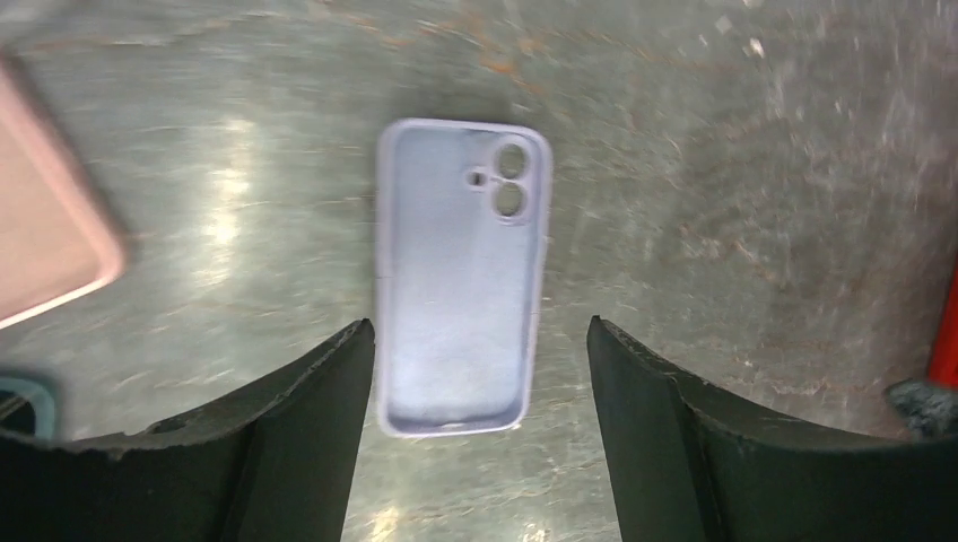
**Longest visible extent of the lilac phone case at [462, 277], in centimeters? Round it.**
16 cm

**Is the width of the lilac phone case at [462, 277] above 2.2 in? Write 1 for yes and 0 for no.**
1

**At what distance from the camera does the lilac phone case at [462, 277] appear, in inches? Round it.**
9 in

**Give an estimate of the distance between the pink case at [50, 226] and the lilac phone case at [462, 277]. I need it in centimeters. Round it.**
17 cm

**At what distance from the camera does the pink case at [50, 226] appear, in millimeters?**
190 mm

